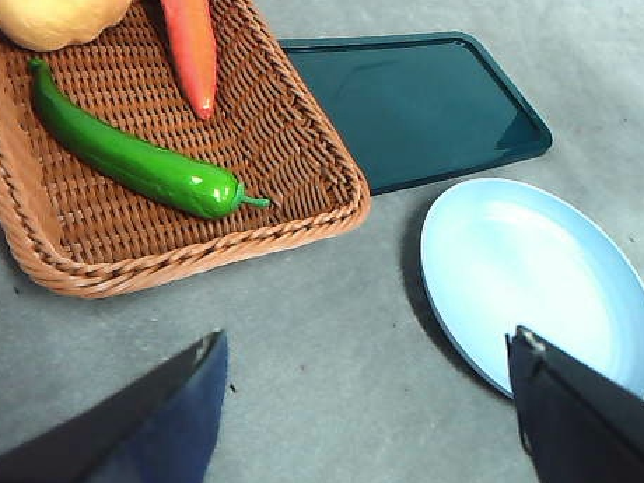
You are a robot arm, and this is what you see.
- If a left-to-right scan line sweeps across the photo, does it pass the gripper after or before the glossy dark-green pepper near column 199, row 188?
- after
- In a left-right flipped copy of this image, is the gripper to the right or left of the glossy dark-green pepper near column 199, row 188?
- left
